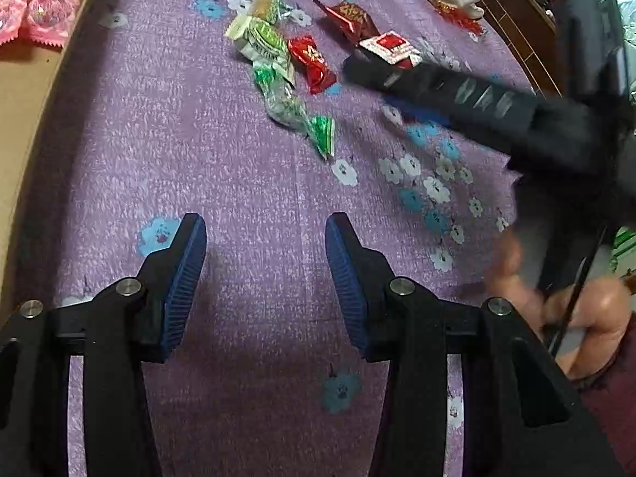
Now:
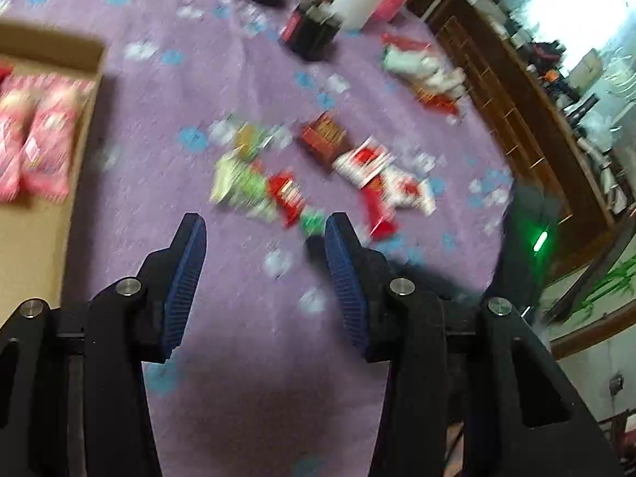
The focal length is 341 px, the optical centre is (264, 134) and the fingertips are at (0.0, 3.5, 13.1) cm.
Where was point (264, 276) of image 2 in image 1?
[288, 134]
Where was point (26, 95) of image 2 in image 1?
out of view
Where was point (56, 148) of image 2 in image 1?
[64, 1]
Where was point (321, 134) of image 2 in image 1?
[342, 14]
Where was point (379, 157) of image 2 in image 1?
[404, 45]
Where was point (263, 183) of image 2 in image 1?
[283, 41]
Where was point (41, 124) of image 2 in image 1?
out of view
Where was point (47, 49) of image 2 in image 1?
out of view
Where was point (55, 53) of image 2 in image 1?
out of view
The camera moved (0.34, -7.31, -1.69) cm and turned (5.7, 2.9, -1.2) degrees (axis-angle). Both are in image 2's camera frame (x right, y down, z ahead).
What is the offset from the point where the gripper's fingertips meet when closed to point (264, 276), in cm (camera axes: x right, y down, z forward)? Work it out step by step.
Same point in image 1: (288, 134)
Lens distortion: too large to triangulate
Estimated depth ≈ 21.4 cm
Right of the camera ≈ 0.0 cm
Down from the camera ≈ 9.6 cm
Offset = (right, down, depth) − fingertips = (0.0, 9.6, 21.4) − (0.0, 3.5, 13.1) = (0.0, 6.1, 8.3) cm
Between the fingers? no
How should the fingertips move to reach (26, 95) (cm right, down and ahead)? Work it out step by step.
Same point in image 1: out of view, so can't triangulate
Estimated depth ≈ 19.0 cm
Right of the camera ≈ -16.2 cm
Down from the camera ≈ -2.7 cm
Offset = (right, down, depth) − fingertips = (-16.2, -2.7, 19.0) − (0.0, 3.5, 13.1) = (-16.2, -6.2, 5.9) cm
Between the fingers? no
